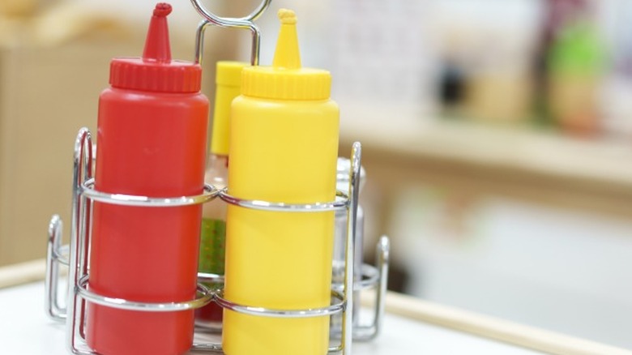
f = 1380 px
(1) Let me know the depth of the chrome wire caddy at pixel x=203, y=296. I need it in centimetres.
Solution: 76.1 centimetres
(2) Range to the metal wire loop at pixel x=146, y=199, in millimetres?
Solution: 715 millimetres
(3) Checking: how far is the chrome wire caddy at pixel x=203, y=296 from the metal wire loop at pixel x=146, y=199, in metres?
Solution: 0.076 metres
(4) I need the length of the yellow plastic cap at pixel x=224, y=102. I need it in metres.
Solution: 0.055 metres
